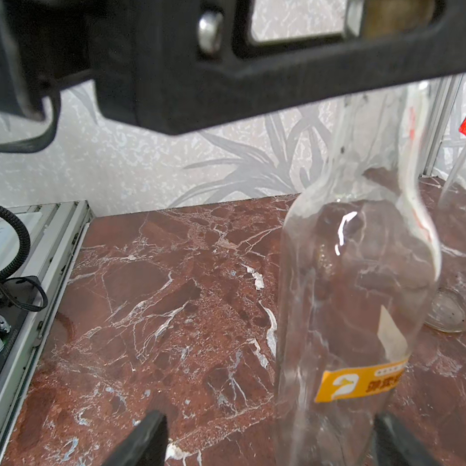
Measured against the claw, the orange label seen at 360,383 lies right.
